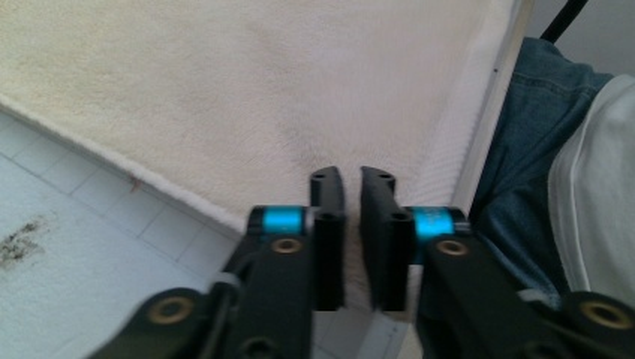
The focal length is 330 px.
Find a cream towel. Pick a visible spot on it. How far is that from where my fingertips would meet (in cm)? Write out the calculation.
Where the fingertips would meet: pixel (345, 201), depth ≈ 11.4 cm
Cream towel: pixel (229, 94), depth ≈ 18.6 cm
Ahead = object depth - fingertip depth = 18.6 - 11.4 = 7.2 cm
Right of the fingertips ≈ -6.0 cm
Down from the fingertips ≈ -5.6 cm
Straight-line distance = √(ahead² + right² + down²) = √(7.2² + (-6.0)² + (-5.6)²) = 10.9 cm
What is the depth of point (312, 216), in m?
0.084
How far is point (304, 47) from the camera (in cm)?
20.5
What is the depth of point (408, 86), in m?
0.193
